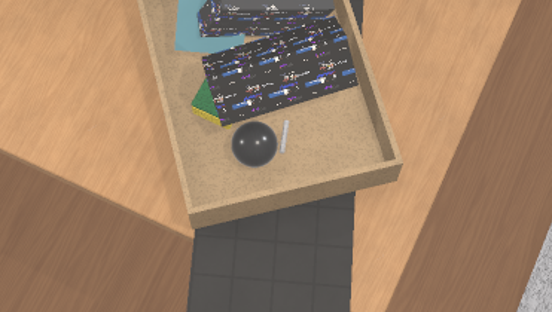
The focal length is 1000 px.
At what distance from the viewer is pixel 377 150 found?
4.834 ft

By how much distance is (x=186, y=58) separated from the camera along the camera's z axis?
152.3 cm

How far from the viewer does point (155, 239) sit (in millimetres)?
2299

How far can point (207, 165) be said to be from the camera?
4.799 ft

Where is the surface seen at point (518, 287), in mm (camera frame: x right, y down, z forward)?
(524, 286, 2273)

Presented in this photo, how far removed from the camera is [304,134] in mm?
1481

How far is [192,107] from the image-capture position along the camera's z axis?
1468 mm

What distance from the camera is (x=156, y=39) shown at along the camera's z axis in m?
1.534

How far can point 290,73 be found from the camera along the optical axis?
137.2cm

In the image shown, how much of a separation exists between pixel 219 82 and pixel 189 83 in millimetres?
157

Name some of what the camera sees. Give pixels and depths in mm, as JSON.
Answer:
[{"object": "ball", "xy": [255, 144], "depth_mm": 1406}, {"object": "box", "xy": [262, 9], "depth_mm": 1396}]

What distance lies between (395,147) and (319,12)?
0.223 metres

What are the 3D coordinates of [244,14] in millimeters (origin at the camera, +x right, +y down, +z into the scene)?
(-44, -198, 1401)
